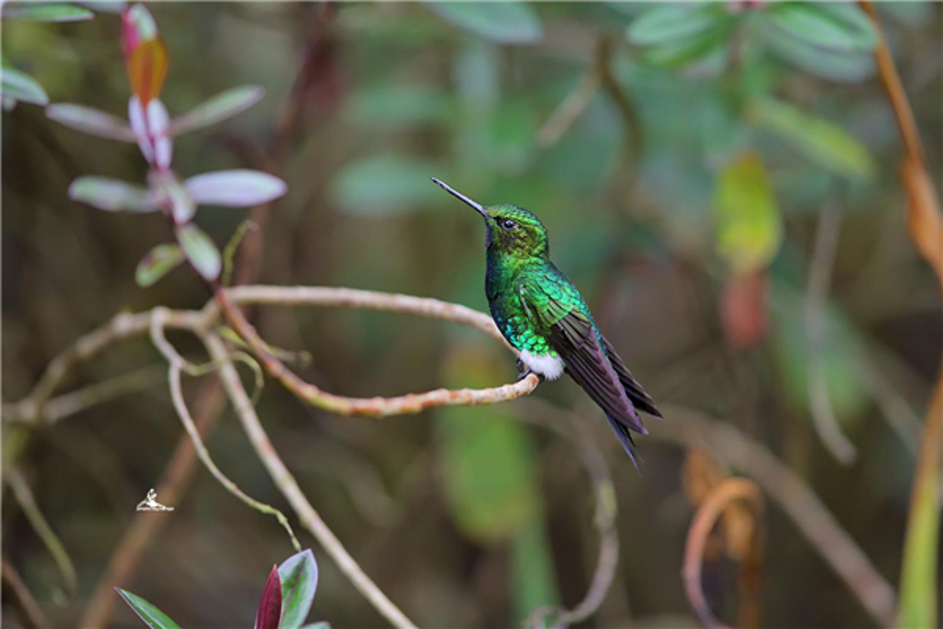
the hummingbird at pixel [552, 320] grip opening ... 0.02 m.
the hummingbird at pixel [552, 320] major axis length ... 0.09 m.
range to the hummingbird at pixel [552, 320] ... 0.37 m.
